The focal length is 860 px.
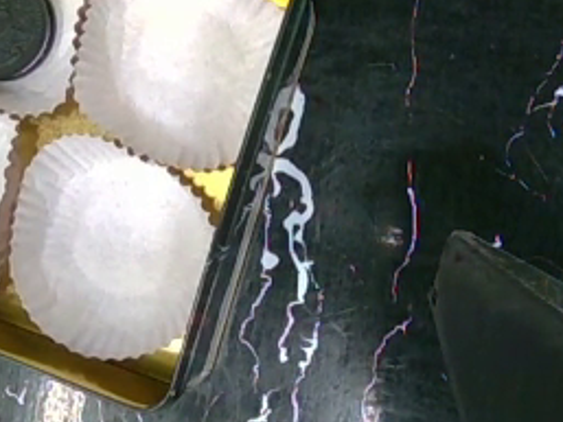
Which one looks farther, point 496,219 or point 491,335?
point 496,219

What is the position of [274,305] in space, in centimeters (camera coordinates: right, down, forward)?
(-0.3, 3.7, 34.9)

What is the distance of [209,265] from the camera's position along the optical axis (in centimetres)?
29.6

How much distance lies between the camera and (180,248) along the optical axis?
344mm

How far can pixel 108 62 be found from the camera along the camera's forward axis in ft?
1.113

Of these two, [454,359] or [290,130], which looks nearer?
[454,359]

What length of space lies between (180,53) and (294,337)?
123mm

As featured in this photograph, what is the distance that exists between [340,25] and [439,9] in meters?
0.039

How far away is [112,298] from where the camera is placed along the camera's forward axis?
13.70 inches

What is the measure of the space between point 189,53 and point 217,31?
15 millimetres

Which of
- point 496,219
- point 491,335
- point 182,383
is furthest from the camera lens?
point 496,219

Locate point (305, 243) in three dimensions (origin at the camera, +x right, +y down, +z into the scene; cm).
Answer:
(0.9, 1.3, 34.7)

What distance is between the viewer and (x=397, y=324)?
0.342 meters

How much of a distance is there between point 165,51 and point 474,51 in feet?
0.400

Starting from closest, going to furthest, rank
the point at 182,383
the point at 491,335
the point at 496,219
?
the point at 491,335 < the point at 182,383 < the point at 496,219

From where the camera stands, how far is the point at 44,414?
1.189 feet

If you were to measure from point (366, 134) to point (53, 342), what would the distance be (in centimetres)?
14.9

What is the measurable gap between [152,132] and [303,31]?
71 mm

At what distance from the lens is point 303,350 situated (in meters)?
0.347

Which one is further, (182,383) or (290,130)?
(290,130)

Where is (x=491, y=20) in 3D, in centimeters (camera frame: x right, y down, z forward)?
(8.1, -7.4, 33.7)

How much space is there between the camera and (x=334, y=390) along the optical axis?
0.345 metres

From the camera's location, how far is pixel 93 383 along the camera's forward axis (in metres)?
0.312
